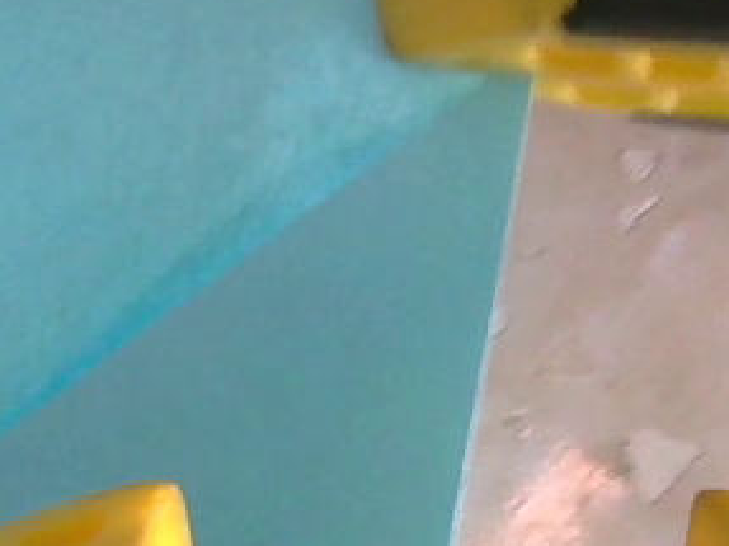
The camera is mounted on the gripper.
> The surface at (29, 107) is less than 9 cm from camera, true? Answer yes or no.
no
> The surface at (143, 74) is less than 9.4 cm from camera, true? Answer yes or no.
no
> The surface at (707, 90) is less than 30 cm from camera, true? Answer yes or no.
yes
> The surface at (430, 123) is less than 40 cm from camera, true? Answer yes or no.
yes
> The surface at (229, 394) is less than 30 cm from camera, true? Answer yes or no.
yes
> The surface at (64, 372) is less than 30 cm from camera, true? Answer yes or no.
yes
